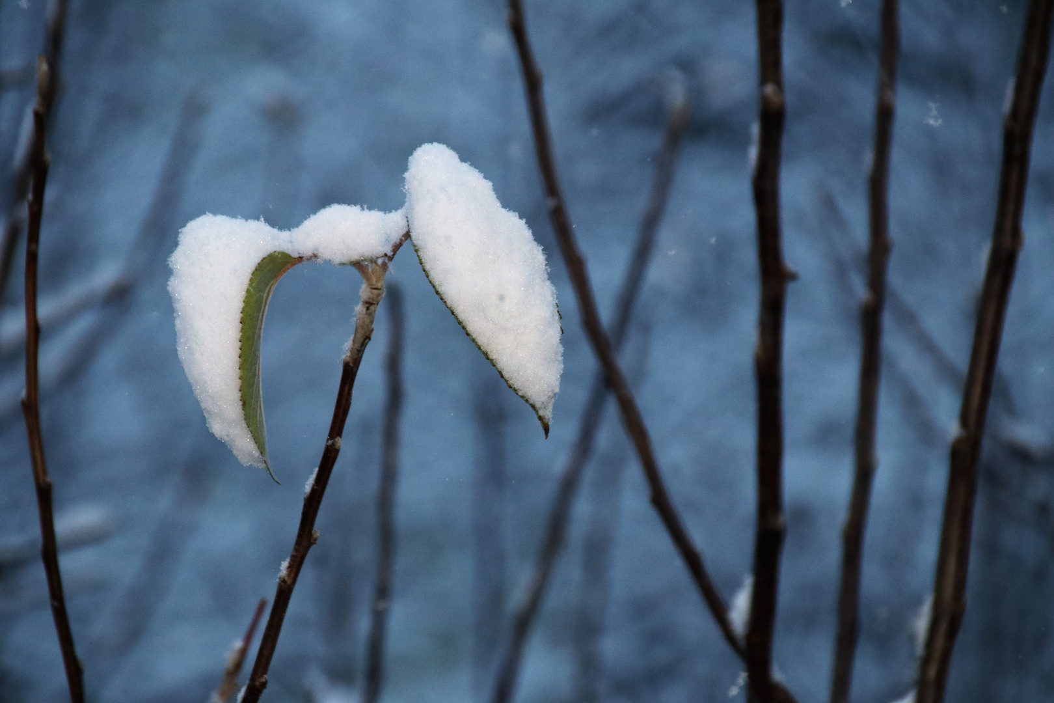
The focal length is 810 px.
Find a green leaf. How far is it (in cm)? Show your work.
Location: (253, 343)
Opposite edges: (268, 254), (272, 478)
Apparent span = √((272 - 268)² + (478 - 254)²) = 224 px
Actual span ≈ 4.5 cm
Depth = focal length · actual span / apparent span = 810 · 4.5 / 224 = 16.3 cm
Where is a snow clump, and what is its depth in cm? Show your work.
Location: (486, 271)
Opposite edges: (421, 146), (547, 429)
Apparent span = √((547 - 421)² + (429 - 146)²) = 310 px
Actual span ≈ 5.9 cm
Depth = focal length · actual span / apparent span = 810 · 5.9 / 310 = 15.4 cm
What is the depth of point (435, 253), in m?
0.15
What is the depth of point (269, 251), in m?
0.17
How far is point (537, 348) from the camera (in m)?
0.15
